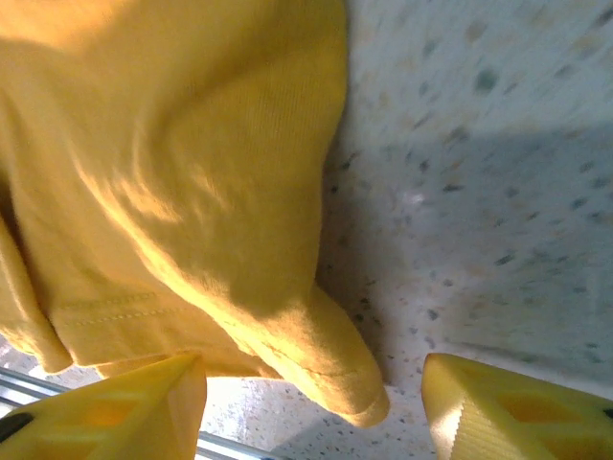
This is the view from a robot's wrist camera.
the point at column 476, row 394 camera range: 0.069m
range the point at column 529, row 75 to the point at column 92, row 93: 0.094m
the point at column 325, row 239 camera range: 0.098m
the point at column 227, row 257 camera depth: 0.083m
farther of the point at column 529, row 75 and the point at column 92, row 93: The point at column 92, row 93
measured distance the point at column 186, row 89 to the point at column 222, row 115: 0.008m
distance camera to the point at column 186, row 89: 0.072m
